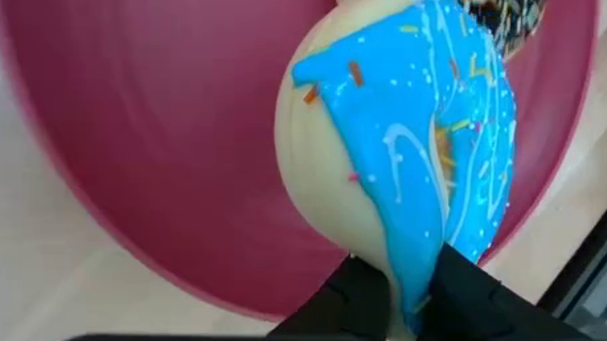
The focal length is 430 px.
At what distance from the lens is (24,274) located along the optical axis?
0.426 ft

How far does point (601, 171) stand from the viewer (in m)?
0.226

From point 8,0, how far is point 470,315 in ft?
0.365

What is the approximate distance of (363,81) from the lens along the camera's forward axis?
3.10 inches

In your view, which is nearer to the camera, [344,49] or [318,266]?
[344,49]

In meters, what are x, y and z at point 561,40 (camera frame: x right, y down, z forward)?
(0.109, -0.055, 0.171)

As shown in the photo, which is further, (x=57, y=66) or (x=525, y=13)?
(x=525, y=13)

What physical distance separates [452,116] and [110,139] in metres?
0.086

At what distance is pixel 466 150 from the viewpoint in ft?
0.295

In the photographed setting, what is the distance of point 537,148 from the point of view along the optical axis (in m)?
0.174

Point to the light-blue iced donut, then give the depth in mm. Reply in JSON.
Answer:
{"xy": [406, 116], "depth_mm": 80}

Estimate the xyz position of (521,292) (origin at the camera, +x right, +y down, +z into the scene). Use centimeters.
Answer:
(11.7, 6.5, 21.7)

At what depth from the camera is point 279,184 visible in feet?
0.472

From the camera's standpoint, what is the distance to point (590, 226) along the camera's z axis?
0.757ft

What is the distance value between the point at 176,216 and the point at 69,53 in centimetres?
4.9

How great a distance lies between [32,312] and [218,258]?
0.185 ft

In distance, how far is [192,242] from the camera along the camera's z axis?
5.00 inches

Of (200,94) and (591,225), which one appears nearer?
(200,94)
